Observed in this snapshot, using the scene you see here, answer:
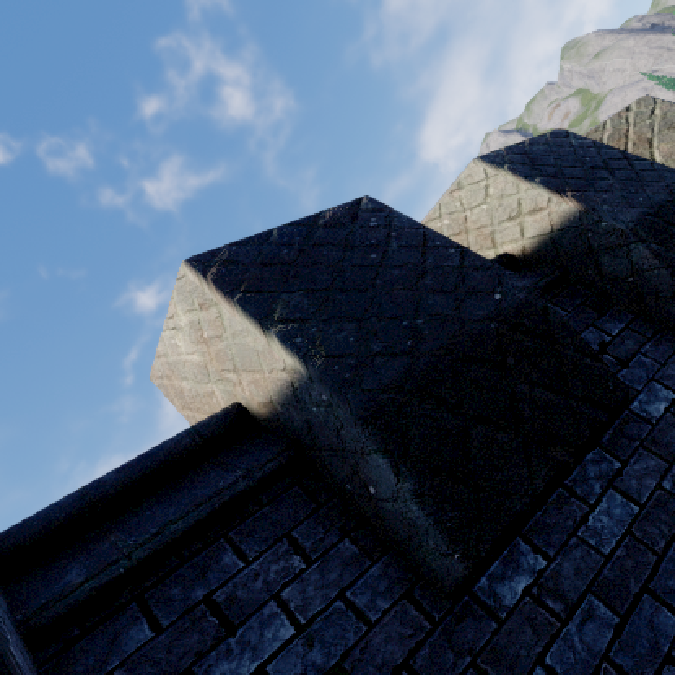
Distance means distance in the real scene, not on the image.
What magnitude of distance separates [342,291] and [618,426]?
1.60 m

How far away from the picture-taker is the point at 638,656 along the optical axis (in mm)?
1901

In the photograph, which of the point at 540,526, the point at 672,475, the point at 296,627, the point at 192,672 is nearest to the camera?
the point at 192,672

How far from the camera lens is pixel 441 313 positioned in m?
2.39

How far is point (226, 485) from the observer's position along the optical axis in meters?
2.05

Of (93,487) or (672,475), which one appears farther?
(672,475)

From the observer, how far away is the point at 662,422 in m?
2.83

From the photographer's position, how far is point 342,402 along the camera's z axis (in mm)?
1924

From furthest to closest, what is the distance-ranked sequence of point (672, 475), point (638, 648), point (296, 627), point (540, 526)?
point (672, 475), point (540, 526), point (638, 648), point (296, 627)

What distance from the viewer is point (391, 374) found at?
80.3 inches

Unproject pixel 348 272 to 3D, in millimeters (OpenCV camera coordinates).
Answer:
(48, -316, 2541)

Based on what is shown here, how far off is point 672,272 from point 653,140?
3.13 meters

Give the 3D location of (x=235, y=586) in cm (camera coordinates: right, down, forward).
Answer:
(-37, 90, 185)

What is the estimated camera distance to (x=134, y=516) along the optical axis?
201 centimetres

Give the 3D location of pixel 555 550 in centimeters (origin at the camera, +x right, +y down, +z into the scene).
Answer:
(88, 87, 216)

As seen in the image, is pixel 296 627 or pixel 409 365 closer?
pixel 296 627

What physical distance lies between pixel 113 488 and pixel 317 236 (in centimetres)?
157

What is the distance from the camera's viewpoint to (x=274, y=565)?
1928mm

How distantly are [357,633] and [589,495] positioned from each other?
1260mm

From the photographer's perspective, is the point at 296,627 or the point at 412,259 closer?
the point at 296,627

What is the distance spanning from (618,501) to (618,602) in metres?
0.49

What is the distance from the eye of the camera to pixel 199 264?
242cm

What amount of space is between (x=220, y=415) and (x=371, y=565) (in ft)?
3.16
